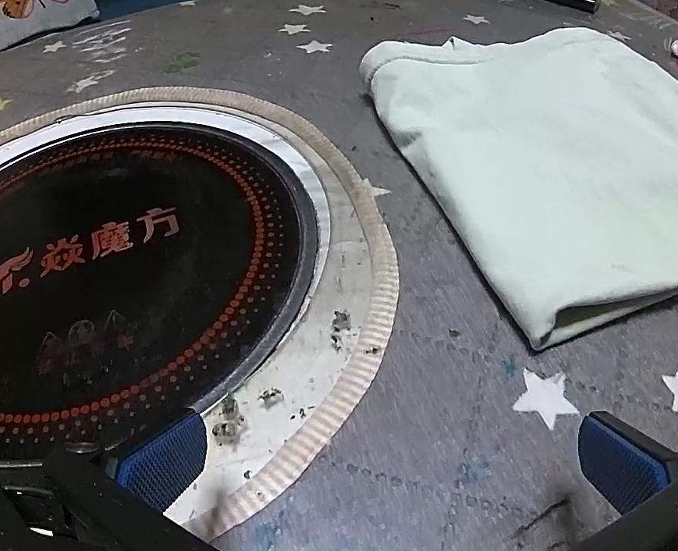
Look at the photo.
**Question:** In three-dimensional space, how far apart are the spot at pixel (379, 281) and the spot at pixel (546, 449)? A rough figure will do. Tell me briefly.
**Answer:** Around 10 cm.

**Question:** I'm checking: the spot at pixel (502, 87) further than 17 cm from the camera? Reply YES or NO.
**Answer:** YES

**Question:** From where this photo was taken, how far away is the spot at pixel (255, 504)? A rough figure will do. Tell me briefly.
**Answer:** 17 cm from the camera.

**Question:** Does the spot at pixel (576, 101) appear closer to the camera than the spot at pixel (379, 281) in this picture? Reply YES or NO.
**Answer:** NO

